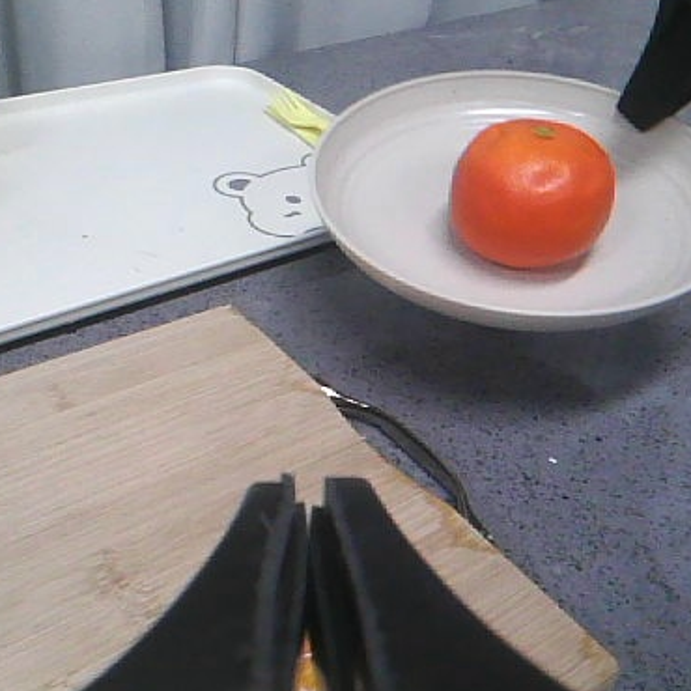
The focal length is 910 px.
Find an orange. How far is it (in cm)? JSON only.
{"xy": [533, 182], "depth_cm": 39.6}
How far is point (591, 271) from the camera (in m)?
0.423
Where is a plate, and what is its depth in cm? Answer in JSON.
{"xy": [387, 155], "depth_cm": 47.4}
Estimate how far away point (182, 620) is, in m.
0.084
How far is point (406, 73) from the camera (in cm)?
77.9
